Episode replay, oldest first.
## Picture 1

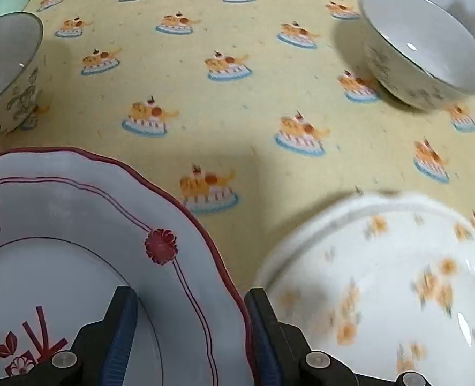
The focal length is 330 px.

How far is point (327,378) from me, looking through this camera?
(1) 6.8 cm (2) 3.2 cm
1
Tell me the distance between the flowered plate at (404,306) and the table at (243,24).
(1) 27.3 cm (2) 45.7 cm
1
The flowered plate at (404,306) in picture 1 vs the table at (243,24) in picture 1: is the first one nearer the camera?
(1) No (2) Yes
2
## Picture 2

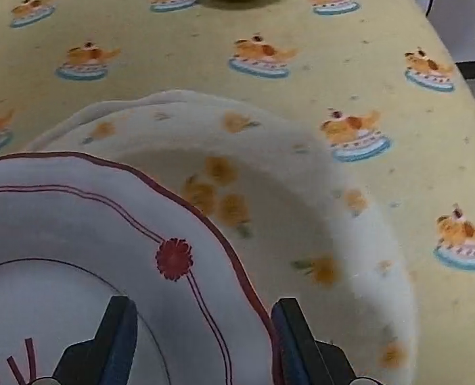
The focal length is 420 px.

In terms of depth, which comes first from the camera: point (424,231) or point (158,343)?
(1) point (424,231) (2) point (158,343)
2
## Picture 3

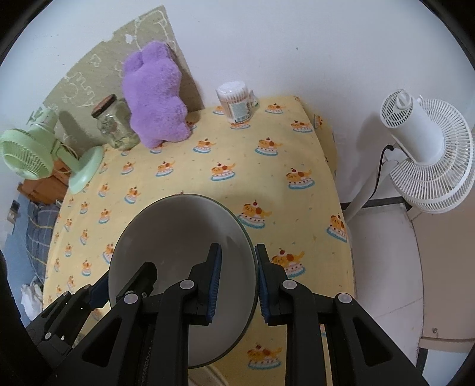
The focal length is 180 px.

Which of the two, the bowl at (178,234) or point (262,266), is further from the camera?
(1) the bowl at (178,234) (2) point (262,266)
1
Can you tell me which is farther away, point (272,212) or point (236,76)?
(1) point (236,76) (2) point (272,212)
1
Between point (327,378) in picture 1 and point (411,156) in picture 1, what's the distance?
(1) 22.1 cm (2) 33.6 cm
1
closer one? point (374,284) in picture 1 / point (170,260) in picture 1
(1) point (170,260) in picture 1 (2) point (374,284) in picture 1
1
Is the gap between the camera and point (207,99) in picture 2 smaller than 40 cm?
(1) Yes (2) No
1
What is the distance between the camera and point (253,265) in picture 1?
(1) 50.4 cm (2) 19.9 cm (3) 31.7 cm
2
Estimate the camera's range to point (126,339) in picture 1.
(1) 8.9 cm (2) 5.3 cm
1
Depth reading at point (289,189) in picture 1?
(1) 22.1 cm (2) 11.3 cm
1
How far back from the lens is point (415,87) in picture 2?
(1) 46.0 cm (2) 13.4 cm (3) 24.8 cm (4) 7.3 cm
3
